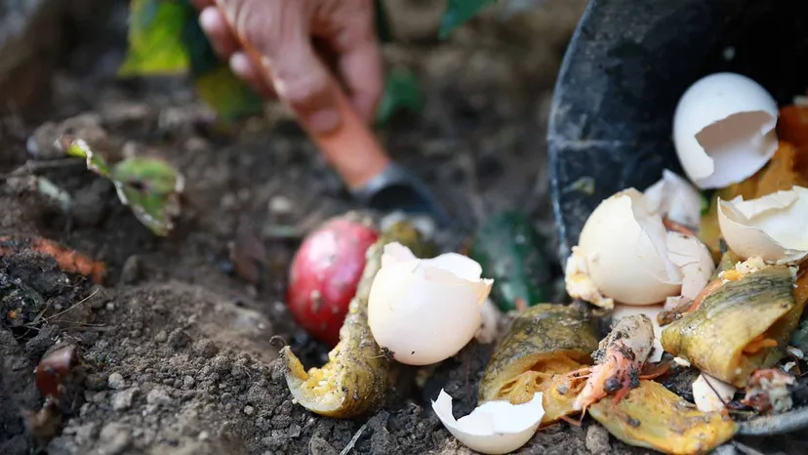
Does the red apple sit beyond the 98 cm mark from the camera?
=> Nope.
The food scrap at (354,348) to point (459,166), how far in centimetres? Leave out the unit.
=> 20.2
Guess how far the green pepper piece at (513,260) is from the lens. Answer in centimetres. Leave out the unit.
=> 48.6
is the white eggshell at (425,305) further away than 16 cm from cam
=> Yep.
How far into the scene is point (459,166), counting from the camera in centimetres? Leave out the unit.
=> 59.2
Which of point (293,161) and the food scrap at (354,348) is at the greater distance from the camera?
=> point (293,161)
What depth does the camera see point (343,34) at in centimetres? Leave out the unit.
=> 54.5
